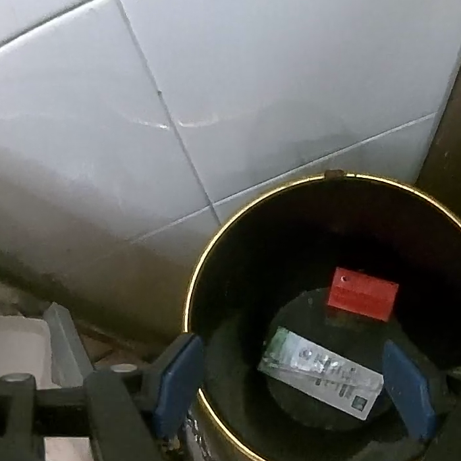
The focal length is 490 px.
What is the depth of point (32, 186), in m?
0.295
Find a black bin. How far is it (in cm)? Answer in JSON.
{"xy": [460, 236], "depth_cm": 36.1}
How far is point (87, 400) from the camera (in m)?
0.088
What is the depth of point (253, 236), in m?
0.399
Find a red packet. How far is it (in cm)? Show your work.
Position in the image: (363, 295)
Endpoints: (330, 286), (395, 303)
Size in pixels = √((395 − 330)² + (303 − 286)²) = 67 px
Real size ≈ 6.5 cm
Distance from the camera = focal length × real size ÷ size in pixels = 490 × 6.5 ÷ 67 = 47.5 cm
